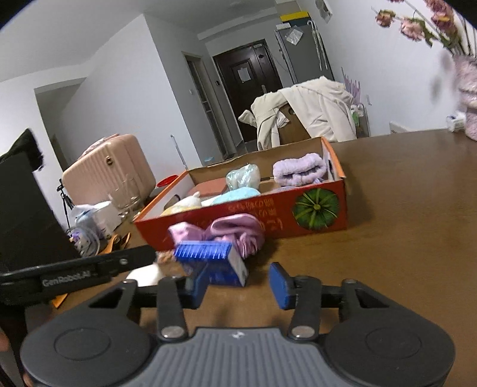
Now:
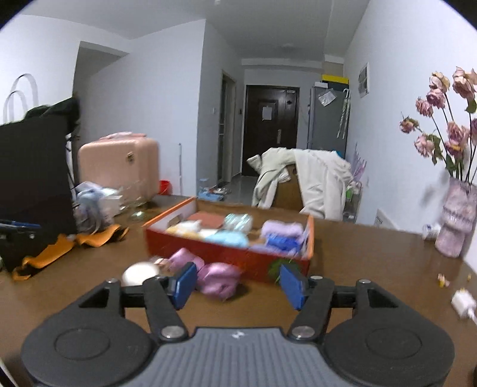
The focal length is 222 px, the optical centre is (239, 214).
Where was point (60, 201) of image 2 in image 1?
[50, 235]
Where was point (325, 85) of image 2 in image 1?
[288, 24]
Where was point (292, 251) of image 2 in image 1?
[316, 182]
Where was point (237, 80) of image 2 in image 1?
[201, 56]
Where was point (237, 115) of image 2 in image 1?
[216, 88]
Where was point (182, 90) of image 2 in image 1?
[152, 85]
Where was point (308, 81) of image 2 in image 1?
[269, 28]
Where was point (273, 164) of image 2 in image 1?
[265, 112]
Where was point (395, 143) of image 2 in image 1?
[379, 50]
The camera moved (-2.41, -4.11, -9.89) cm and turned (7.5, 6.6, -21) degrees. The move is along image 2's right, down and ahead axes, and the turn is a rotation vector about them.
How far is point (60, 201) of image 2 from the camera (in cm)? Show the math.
Match in image 1: (50, 235)
Lens distortion: too large to triangulate
Depth ≈ 42.1 cm
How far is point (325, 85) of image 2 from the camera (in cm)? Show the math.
Match in image 1: (288, 24)
Lens distortion: too large to triangulate
Depth ≈ 250.8 cm
